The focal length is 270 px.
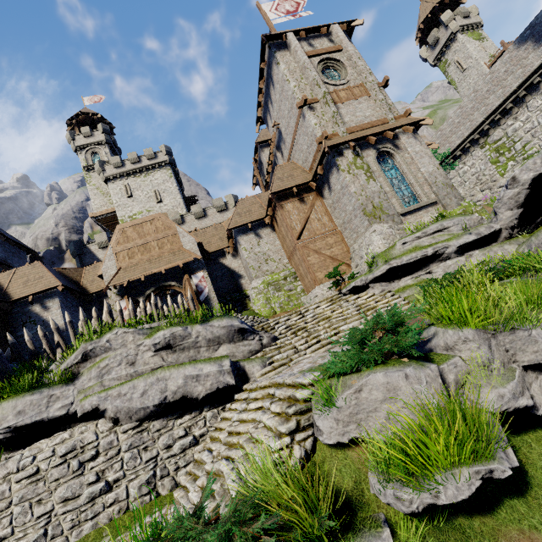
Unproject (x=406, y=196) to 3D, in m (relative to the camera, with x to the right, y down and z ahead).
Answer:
(7.71, -4.28, 15.47)

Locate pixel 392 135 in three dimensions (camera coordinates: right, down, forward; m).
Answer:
(6.94, -7.71, 15.48)

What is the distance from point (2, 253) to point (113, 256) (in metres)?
13.5

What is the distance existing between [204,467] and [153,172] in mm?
45140

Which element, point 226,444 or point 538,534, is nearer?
point 538,534

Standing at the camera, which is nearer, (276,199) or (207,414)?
(207,414)

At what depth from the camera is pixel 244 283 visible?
21.7 meters

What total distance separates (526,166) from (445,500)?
13090 millimetres

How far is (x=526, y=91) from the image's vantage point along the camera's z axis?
19328 millimetres

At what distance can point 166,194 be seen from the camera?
4238 centimetres

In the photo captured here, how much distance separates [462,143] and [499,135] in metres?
2.78

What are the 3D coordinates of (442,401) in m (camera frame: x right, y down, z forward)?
(2.40, 1.83, 3.79)

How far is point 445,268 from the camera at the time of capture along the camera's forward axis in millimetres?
11820

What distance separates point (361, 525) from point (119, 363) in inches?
334

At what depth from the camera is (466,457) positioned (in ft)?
10.1

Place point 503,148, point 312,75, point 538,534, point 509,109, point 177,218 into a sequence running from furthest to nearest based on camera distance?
point 177,218, point 503,148, point 509,109, point 312,75, point 538,534

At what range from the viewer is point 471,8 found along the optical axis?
4325 cm

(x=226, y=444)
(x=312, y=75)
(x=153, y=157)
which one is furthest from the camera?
(x=153, y=157)

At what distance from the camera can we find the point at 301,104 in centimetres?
1641

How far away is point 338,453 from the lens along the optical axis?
4.67 meters

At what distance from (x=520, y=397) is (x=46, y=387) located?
1207 cm

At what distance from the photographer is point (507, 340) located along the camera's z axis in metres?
4.70
